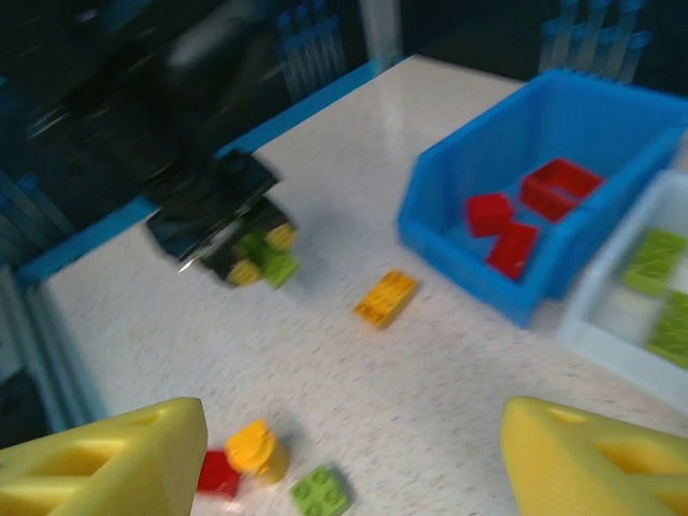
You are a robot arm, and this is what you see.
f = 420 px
What's the range from the camera to the yellow cylinder? Round it.
30 cm.
What's the approach-axis offset to the yellow brick from the fingertips? Round it.
28 cm.
Where is the yellow cylinder left-right relative to the gripper fingers, and how far? Round it.
6 cm to the left.
